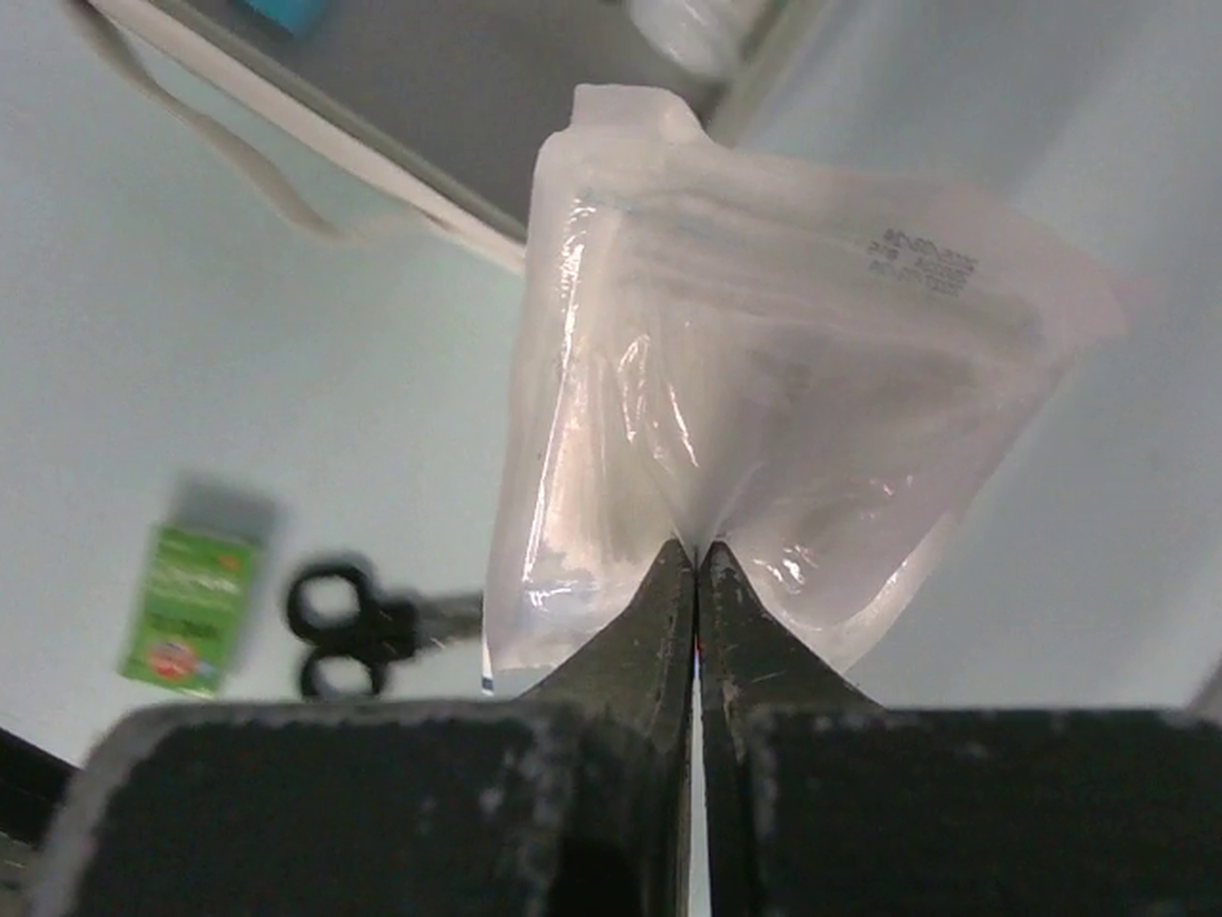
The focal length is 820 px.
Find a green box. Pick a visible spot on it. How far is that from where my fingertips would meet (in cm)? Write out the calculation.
Where the fingertips would meet: pixel (696, 557), depth: about 14.9 cm
Green box: pixel (201, 564), depth: about 29.8 cm
Ahead = object depth - fingertip depth = 29.8 - 14.9 = 14.9 cm
Right of the fingertips: about -18.1 cm
Down from the fingertips: about 2.0 cm
Total distance = sqrt(ahead^2 + right^2 + down^2) = sqrt(14.9^2 + (-18.1)^2 + 2.0^2) = 23.5 cm
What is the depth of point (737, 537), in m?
0.140
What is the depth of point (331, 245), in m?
0.308
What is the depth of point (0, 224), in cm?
28.4
